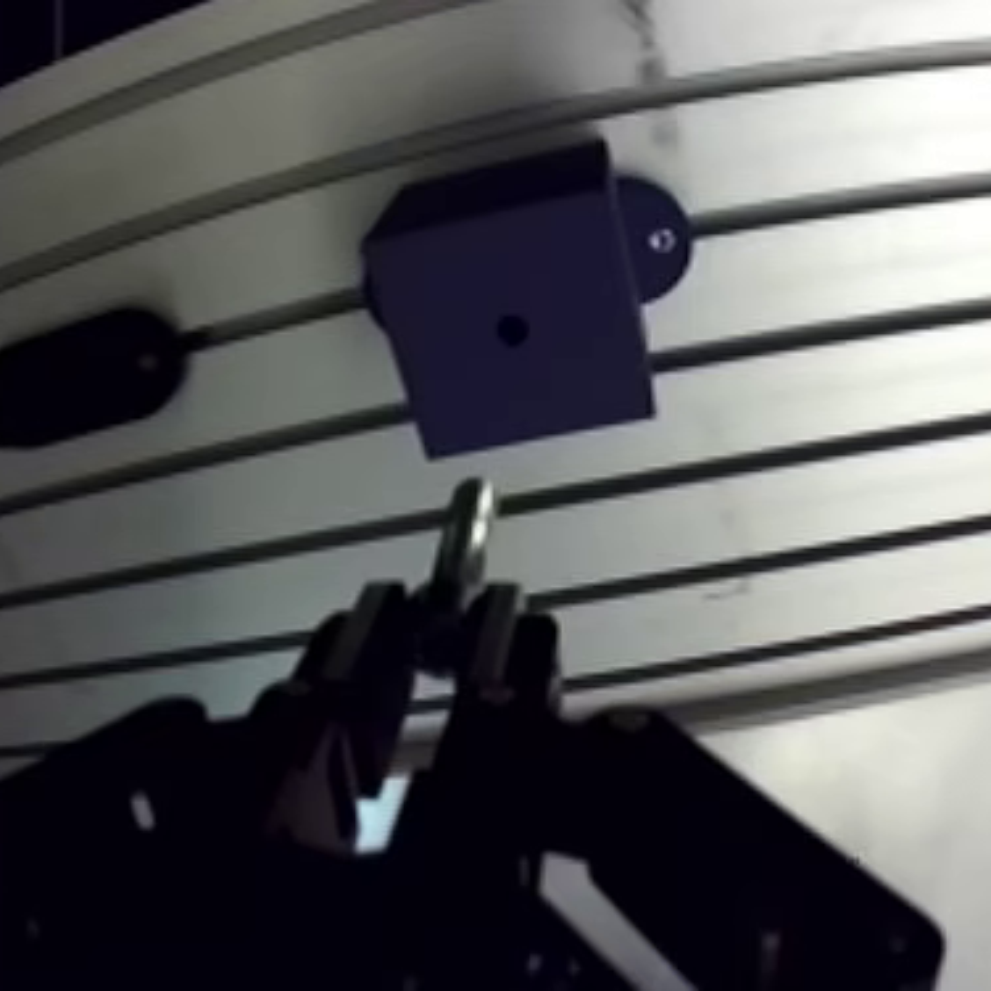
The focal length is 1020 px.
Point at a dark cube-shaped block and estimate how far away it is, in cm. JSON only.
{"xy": [496, 256], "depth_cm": 28.3}
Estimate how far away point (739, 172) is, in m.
0.338
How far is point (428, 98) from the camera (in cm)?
32.2
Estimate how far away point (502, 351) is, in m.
0.299
